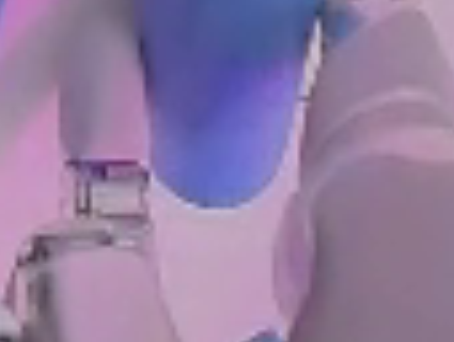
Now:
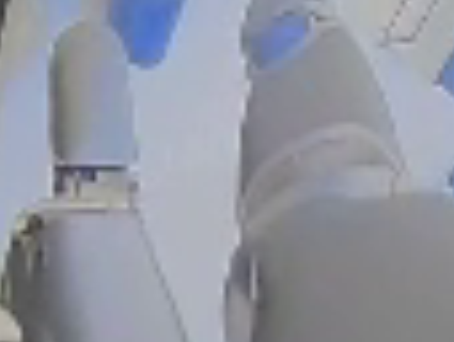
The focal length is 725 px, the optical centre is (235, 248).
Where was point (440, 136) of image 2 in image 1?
hidden
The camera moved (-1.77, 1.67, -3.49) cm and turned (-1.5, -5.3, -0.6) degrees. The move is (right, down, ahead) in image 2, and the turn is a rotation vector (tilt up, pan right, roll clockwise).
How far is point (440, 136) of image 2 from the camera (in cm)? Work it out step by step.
In image 1: hidden, so can't triangulate
Depth by eye ~ 32.7 cm
